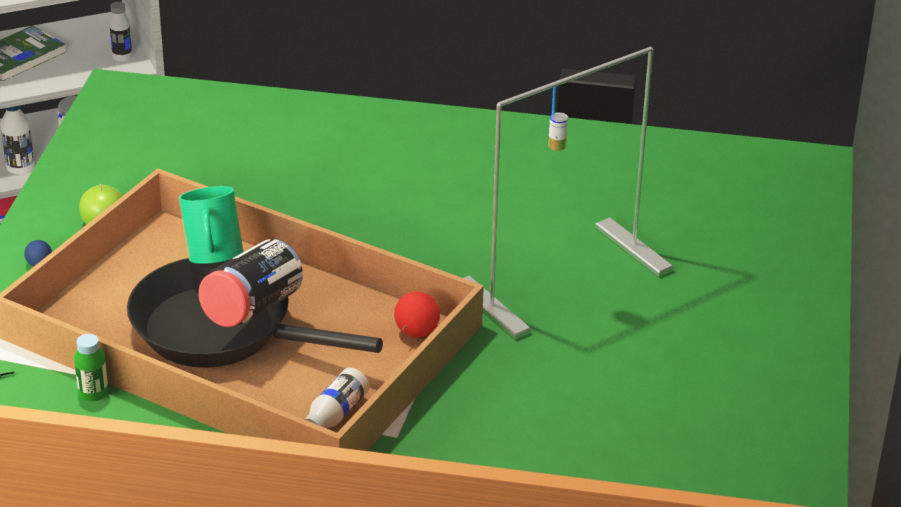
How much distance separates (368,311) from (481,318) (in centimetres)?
17.4

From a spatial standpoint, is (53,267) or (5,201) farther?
(5,201)

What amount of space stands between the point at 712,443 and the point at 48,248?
1.070 m

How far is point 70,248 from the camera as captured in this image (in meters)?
3.098

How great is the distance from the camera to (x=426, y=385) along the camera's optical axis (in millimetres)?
2952

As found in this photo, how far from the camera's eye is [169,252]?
3.202 m

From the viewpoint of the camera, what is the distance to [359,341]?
2.922 metres

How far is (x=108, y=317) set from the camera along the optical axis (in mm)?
3065

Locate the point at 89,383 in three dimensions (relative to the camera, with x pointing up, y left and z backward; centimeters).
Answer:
(-18.5, 51.5, -289.5)

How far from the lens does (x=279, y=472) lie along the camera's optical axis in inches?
91.48

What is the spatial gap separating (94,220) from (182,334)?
25.8cm

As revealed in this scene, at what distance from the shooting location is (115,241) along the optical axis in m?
3.203

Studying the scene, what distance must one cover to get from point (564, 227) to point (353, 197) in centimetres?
35.1

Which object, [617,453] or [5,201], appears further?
[5,201]

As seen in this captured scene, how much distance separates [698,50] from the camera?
17.495 feet

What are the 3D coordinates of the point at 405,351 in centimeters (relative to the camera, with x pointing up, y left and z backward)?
(-14.6, 6.6, -301.2)

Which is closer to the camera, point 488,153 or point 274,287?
point 274,287
